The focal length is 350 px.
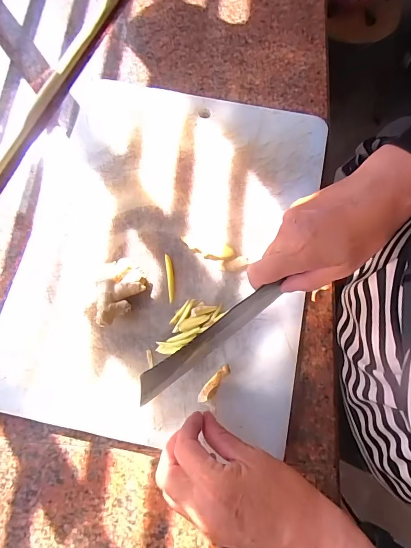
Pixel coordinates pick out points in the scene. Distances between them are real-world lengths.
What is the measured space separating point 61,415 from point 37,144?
0.327 meters

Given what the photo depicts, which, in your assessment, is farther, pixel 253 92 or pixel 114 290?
pixel 253 92

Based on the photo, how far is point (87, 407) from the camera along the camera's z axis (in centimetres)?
33.4

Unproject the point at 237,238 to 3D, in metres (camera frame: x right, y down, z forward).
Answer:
(0.036, -0.040, 0.383)

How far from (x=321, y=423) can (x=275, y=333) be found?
0.100 meters

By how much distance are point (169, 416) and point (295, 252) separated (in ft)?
0.636

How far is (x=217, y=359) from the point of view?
0.346 meters

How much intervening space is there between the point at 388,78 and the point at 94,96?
1.372m

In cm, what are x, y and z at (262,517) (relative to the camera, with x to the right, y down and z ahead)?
(3.9, 16.5, 23.4)

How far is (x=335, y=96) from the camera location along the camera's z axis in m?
1.371

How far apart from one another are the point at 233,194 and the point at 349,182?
14.7 cm

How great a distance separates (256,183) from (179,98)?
0.154 m

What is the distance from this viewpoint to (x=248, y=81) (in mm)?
469

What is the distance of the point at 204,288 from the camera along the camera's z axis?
368 mm

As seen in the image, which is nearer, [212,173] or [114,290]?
[114,290]

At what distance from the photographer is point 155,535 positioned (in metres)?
0.320

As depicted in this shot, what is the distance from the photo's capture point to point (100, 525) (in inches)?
12.71

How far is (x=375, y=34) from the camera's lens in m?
1.154

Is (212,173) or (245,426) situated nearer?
(245,426)

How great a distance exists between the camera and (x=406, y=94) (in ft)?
4.746

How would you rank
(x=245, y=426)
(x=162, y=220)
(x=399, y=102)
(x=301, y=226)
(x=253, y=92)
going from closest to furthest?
(x=301, y=226) → (x=245, y=426) → (x=162, y=220) → (x=253, y=92) → (x=399, y=102)

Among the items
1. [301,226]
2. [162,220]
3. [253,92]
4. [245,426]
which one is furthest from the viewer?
[253,92]

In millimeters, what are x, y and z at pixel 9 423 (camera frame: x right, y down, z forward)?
(-198, 151, 349)
